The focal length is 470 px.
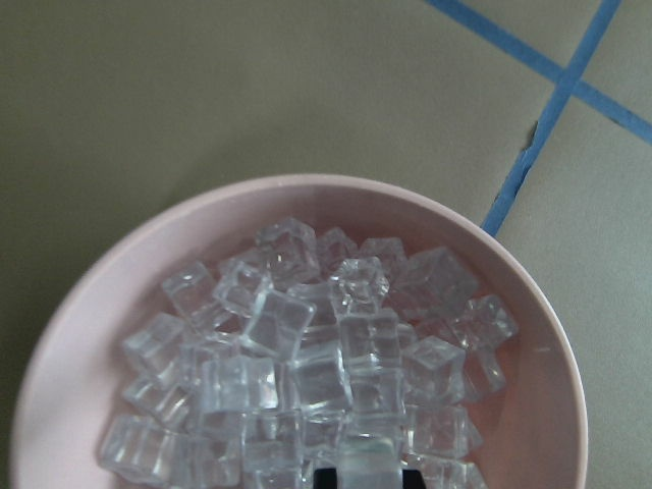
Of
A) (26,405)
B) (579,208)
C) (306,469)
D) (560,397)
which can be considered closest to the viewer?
(26,405)

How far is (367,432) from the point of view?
0.646ft

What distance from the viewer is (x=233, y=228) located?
199 mm

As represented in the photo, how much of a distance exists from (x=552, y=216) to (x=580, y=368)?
9.3 cm

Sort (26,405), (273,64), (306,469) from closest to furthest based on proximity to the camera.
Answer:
(26,405)
(306,469)
(273,64)

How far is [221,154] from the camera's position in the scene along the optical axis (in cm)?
25.1

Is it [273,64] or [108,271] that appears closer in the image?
[108,271]

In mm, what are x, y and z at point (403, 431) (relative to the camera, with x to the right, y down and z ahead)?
(33, 81, 202)

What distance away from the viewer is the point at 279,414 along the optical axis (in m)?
0.199

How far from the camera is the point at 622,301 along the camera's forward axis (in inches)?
11.09

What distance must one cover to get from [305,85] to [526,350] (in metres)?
0.171

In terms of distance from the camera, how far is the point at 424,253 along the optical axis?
0.661ft

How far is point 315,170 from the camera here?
257mm

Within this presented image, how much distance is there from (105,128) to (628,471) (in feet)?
1.194

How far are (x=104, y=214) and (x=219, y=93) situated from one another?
0.088m

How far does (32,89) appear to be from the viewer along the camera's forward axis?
23.9 centimetres

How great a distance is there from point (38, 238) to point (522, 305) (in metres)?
0.234

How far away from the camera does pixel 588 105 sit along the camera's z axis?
272 millimetres

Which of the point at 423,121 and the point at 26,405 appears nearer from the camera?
the point at 26,405

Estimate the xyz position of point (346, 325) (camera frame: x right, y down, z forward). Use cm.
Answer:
(0.8, 3.4, 19.6)

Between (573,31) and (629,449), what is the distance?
0.831 ft

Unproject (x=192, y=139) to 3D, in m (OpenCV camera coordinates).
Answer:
(-0.072, -0.055, 0.249)

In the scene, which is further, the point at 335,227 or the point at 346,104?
the point at 346,104
